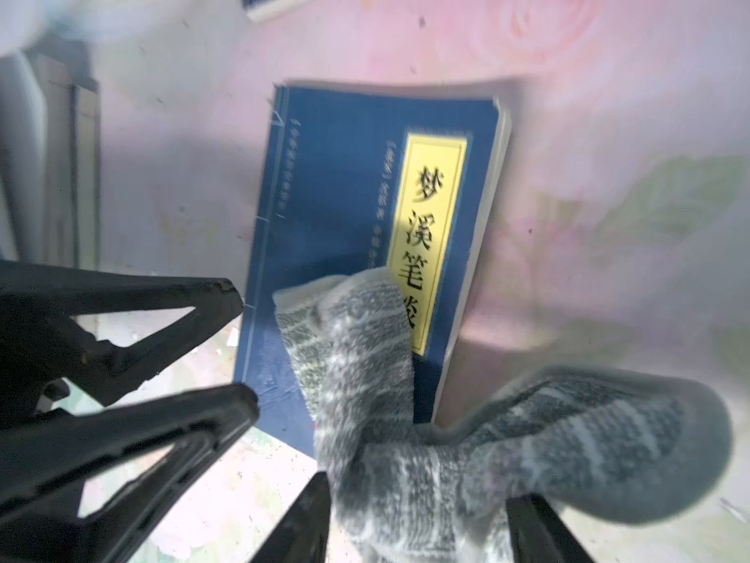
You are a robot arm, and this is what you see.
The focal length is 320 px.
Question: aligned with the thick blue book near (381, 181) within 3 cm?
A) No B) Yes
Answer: A

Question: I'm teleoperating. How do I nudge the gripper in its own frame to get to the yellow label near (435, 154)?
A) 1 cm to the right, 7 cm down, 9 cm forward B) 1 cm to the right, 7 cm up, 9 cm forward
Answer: B

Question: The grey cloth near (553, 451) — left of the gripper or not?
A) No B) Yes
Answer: A

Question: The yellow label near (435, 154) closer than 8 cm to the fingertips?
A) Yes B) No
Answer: B

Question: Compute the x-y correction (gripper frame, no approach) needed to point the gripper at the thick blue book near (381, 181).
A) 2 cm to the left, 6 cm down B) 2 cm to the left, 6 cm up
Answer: B

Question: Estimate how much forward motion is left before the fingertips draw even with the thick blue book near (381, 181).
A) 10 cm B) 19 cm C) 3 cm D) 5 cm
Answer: A

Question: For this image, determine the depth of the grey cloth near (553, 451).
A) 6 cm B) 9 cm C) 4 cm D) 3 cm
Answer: B

